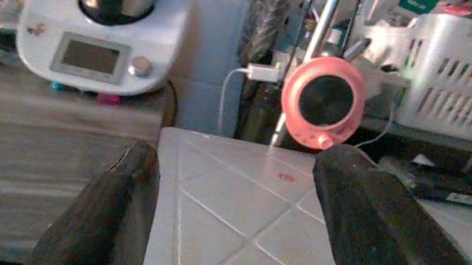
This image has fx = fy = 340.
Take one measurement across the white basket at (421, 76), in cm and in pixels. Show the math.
Physical size ≈ 19.7 cm
Edge pixels: (421, 16), (421, 128)
Apparent size = 128 - 16 = 112 px
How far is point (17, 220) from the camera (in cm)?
28.1
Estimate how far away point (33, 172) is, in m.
0.35
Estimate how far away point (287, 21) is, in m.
0.72
